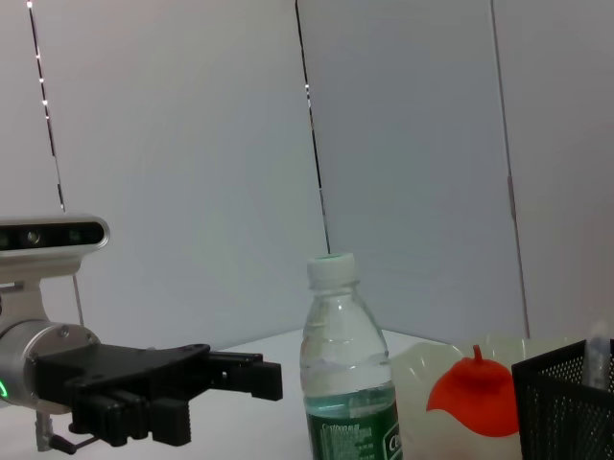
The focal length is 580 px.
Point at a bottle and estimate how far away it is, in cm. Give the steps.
Pixel: (345, 384)
Opposite edges: (300, 364), (388, 354)
Size in the image = sqrt((388 - 300)**2 + (364 - 354)**2) = 89 px
True size ~ 5.7 cm
Depth = focal length * true size / size in the image = 580 * 5.7 / 89 = 37.1 cm
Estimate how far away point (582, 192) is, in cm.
57.8
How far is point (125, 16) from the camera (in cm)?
84.2
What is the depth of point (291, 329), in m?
0.970
